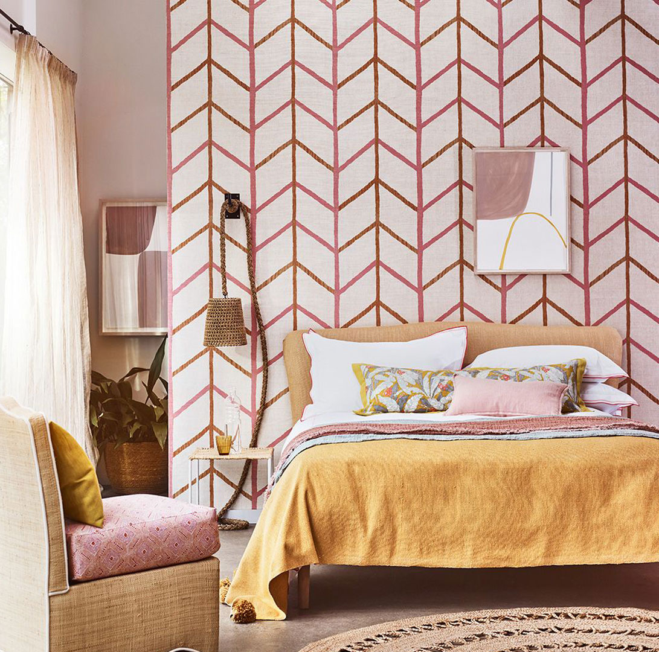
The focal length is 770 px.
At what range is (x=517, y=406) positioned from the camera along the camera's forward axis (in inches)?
137

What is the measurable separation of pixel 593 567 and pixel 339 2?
10.6ft

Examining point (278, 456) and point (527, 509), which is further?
point (278, 456)

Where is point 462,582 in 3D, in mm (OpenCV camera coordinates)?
(538, 1036, 3111)

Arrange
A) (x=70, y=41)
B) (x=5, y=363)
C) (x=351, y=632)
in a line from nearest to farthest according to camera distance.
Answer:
(x=351, y=632) → (x=5, y=363) → (x=70, y=41)

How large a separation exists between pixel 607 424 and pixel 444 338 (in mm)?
1170

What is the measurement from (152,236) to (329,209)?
4.69 feet

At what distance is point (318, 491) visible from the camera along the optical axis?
2.60 meters

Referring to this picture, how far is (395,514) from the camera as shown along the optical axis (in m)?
2.60

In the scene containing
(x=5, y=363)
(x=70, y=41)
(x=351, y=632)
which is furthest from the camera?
(x=70, y=41)

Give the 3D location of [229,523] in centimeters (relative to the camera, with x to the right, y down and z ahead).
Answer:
(-53, 104, 409)

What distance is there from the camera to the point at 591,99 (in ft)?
14.3

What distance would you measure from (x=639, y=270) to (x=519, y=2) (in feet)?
5.45

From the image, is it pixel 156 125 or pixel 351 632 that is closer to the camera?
pixel 351 632

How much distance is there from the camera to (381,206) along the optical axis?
433cm

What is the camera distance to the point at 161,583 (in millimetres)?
2176

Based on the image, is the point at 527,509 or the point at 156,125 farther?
the point at 156,125

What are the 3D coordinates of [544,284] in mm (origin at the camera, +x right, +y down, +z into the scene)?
(1214, -234, 4355)

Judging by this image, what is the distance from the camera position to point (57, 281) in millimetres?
4246

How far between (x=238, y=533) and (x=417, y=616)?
4.92ft

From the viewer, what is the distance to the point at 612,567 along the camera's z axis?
131 inches

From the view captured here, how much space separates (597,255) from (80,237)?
3017 mm

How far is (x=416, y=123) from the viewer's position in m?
4.35
